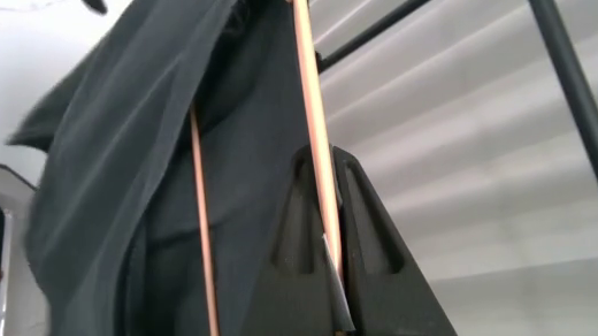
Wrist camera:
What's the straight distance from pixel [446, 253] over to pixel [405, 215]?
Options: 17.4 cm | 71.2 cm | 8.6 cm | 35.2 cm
17.4 cm
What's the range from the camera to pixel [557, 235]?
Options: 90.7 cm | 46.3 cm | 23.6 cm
90.7 cm
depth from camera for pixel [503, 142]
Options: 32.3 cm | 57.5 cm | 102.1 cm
102.1 cm
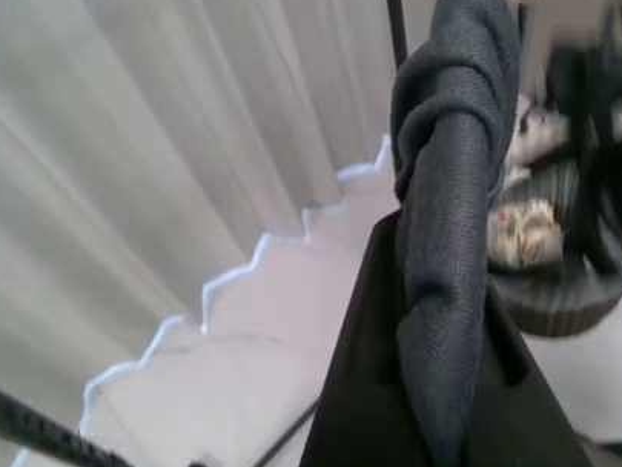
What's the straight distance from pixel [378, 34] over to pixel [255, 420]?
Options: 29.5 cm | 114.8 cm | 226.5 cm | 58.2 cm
114.8 cm
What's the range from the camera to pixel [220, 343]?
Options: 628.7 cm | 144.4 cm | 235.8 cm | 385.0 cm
144.4 cm
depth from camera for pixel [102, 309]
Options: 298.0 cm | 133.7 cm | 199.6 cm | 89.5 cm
133.7 cm
